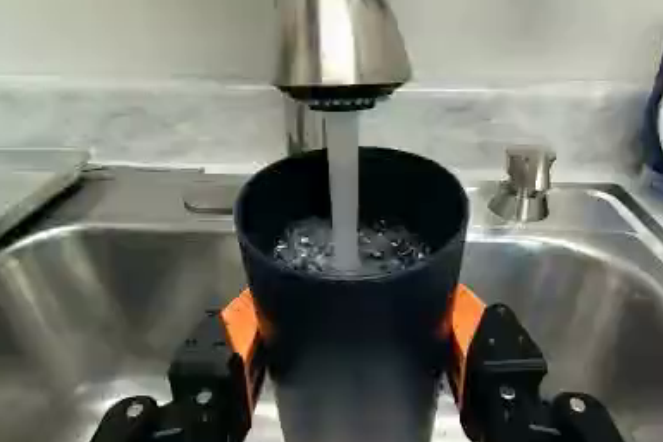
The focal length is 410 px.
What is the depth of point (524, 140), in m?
0.44
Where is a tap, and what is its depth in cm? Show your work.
Location: (517, 200)
Endpoints: (517, 220), (527, 145)
Apparent size = sqrt((527 - 517)^2 + (220 - 145)^2) = 76 px
Physical size ≈ 6.8 cm
Distance = focal length * physical size / apparent size = 410 * 6.8 / 76 = 36.7 cm
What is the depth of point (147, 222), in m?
0.39
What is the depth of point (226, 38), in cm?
43.5
